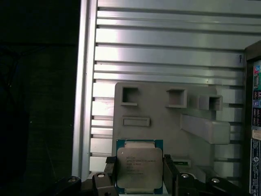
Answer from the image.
What distance separates the grey fixture plate at [163, 122] from the camera?
34.2cm

Which of point [106, 49] or the cpu at [140, 167] is the shorter distance from the camera?
the cpu at [140, 167]

Could you estimate how far point [226, 15] is from the camera?
35.4cm

what is distance of point [106, 113] to the camera
35.1cm

